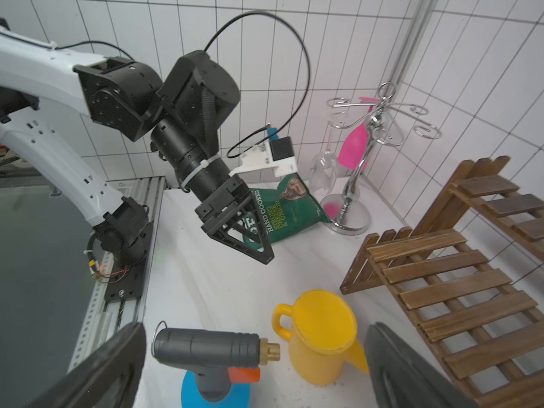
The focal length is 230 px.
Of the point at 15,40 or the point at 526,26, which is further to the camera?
the point at 526,26

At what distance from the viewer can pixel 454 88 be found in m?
0.593

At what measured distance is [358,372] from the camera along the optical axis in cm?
41.7

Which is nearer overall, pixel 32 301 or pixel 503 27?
pixel 32 301

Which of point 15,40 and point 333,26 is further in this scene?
point 333,26

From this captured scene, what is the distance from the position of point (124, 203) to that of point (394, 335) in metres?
0.484

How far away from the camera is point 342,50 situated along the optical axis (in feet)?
2.141

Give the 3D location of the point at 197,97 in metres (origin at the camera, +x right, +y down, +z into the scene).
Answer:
(-0.082, -0.108, 0.242)

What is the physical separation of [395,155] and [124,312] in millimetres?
857

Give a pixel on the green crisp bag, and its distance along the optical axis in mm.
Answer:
[286,211], 623 mm

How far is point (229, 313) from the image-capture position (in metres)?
0.462

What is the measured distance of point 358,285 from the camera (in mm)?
522

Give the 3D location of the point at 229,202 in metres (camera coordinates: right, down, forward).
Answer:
(-0.049, -0.002, 0.255)

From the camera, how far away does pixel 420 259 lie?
0.427m

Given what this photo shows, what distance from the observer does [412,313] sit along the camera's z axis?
35.3cm

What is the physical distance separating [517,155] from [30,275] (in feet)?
3.428

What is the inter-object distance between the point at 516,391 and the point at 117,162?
0.928 m

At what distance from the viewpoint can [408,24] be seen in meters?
0.659
